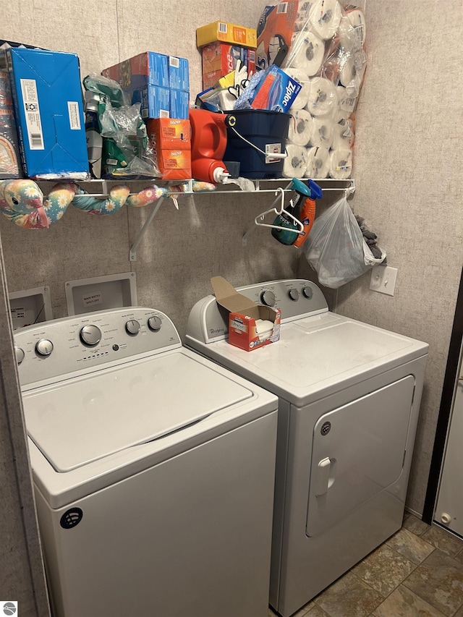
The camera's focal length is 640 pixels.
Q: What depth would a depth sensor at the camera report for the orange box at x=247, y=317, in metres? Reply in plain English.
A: It's 2.33 metres away.
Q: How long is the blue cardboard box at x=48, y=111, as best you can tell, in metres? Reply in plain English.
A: Probably 0.36 metres.
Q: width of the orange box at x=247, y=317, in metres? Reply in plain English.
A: Around 0.17 metres, I'd say.
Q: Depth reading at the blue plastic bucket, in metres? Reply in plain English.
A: Estimated at 2.22 metres.
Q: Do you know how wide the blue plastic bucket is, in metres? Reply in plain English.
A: I'd say 0.24 metres.
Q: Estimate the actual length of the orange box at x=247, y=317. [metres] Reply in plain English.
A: Roughly 0.33 metres at its longest.
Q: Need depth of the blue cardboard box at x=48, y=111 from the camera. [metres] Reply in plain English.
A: Somewhere near 1.78 metres.
